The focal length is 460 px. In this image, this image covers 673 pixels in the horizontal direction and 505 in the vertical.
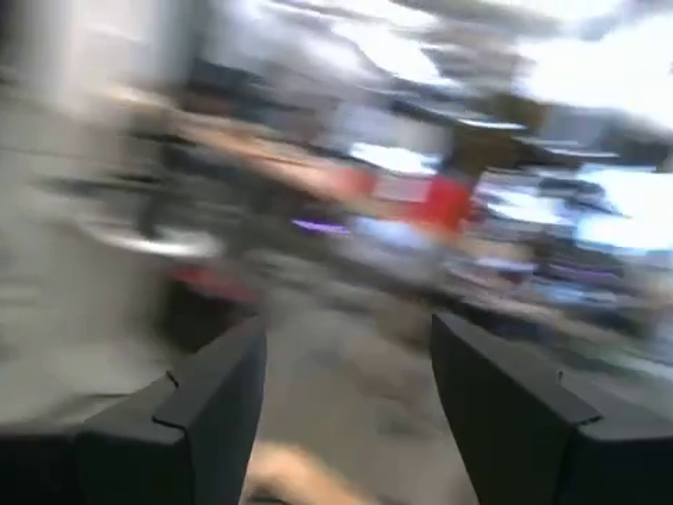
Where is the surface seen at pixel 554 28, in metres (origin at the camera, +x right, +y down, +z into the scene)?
(1.517, -1.561, 3.244)

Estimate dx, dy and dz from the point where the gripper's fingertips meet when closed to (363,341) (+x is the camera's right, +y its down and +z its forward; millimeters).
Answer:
(155, 514, 2622)

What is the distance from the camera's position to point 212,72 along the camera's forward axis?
9.798ft

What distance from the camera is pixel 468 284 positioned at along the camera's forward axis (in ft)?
10.191

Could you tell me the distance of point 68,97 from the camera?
9.496 ft

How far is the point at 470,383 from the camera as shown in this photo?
88 millimetres

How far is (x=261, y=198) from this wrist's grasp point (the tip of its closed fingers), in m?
2.798

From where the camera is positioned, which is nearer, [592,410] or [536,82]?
[592,410]

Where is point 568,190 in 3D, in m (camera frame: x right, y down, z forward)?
(1.609, -0.433, 3.239)

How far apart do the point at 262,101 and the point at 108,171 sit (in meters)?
1.125

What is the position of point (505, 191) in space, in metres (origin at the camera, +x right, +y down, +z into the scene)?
(1.154, -0.418, 3.181)

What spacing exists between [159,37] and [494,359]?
339.7 centimetres

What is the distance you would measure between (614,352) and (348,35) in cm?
285.3

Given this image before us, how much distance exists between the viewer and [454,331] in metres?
0.097

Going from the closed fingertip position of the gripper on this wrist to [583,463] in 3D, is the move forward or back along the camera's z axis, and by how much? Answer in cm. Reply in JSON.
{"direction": "back", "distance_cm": 5.1}

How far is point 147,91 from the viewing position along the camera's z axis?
292.7 cm

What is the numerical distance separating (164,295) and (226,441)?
7.688 ft

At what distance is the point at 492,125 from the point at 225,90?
6.080ft

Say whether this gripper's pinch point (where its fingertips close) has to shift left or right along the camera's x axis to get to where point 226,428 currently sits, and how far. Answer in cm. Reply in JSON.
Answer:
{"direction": "left", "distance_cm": 2.2}

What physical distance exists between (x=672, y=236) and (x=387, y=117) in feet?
7.082

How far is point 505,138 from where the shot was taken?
3.222m

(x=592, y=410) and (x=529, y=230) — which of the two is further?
(x=529, y=230)

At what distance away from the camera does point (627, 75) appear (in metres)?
3.266

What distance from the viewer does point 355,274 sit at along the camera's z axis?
294.4 centimetres
